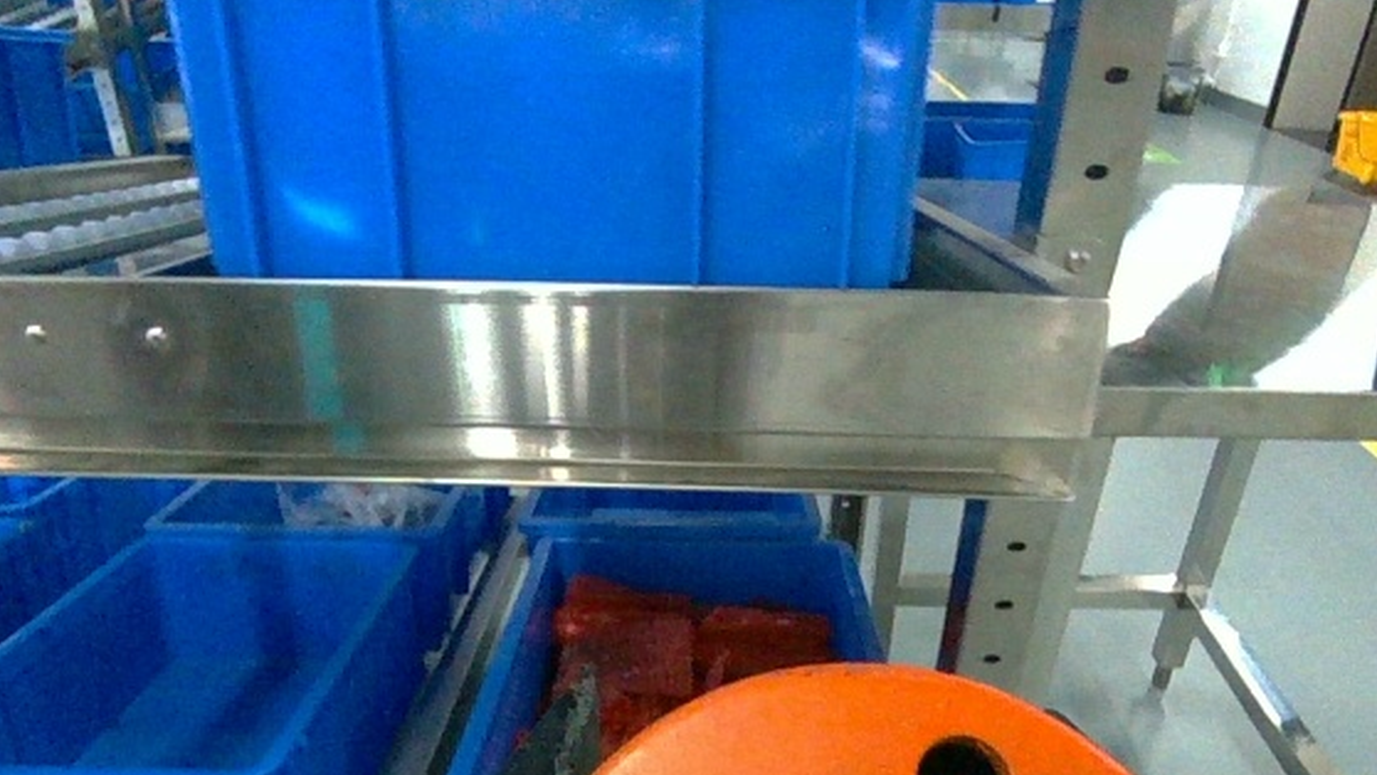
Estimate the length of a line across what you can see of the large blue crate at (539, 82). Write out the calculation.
Actual size ~ 31.2 cm
Opposite edges: (183, 78), (921, 88)
Size in pixels = sqrt((921 - 183)**2 + (88 - 78)**2) = 738 px
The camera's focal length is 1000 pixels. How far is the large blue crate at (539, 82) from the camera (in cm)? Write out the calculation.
Distance = focal length * actual size / size in pixels = 1000 * 31.2 / 738 = 42.3 cm
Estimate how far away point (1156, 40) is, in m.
0.51
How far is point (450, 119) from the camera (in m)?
0.42
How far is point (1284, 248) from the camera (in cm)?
98.9
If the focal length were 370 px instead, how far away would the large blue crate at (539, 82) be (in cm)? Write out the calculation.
Distance = focal length * actual size / size in pixels = 370 * 31.2 / 738 = 15.6 cm
